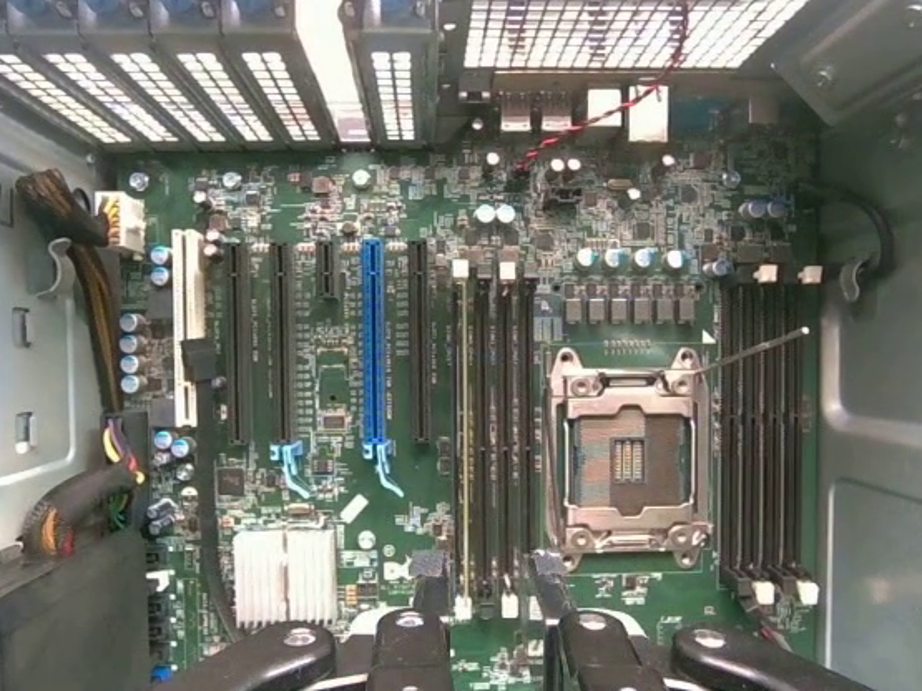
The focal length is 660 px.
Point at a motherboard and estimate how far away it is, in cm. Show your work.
Pixel: (474, 344)
Opposite edges: (152, 465), (812, 417)
Apparent size = √((812 − 152)² + (465 − 417)²) = 662 px
Actual size ≈ 30.4 cm
Distance = focal length × actual size ÷ apparent size = 660 × 30.4 ÷ 662 = 30.3 cm
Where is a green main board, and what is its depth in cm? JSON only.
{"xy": [685, 211], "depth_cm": 30.4}
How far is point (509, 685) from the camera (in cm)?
30.6
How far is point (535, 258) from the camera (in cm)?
30.2
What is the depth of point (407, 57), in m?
0.21
